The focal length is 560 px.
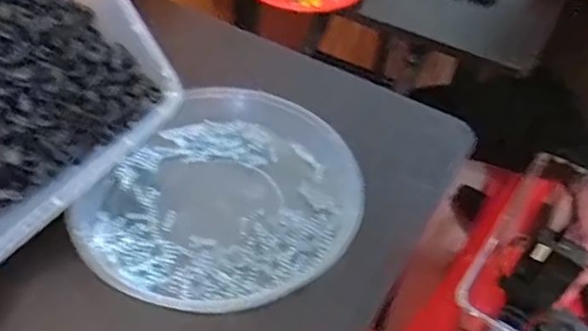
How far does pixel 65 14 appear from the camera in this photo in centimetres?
46.5

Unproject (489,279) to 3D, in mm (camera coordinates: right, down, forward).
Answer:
(278, 161, 796)

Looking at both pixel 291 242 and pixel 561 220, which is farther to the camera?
pixel 561 220

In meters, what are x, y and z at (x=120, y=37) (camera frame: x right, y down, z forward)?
(-0.147, -0.108, 0.472)

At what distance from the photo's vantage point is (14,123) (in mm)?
429

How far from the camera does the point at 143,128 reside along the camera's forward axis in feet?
1.55

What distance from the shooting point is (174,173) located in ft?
1.69

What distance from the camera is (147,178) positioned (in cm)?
50.9

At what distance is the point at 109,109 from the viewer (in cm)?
45.3

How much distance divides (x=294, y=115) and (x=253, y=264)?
6.35 inches

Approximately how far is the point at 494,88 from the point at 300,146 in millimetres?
481

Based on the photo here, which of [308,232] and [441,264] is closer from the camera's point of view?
[308,232]

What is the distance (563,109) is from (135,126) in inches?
27.76

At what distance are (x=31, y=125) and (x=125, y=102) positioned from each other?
0.244ft

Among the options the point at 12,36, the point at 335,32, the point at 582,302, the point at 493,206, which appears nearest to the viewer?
the point at 12,36

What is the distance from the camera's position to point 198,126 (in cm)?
55.2

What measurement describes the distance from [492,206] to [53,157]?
121.0cm

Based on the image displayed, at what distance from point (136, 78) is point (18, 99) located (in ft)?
0.31

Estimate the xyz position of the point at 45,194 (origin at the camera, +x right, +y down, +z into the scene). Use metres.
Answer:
(-0.191, 0.022, 0.428)

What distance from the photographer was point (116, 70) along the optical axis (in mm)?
465

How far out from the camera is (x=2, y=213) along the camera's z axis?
1.367 feet

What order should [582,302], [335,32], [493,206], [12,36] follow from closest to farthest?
[12,36]
[582,302]
[335,32]
[493,206]
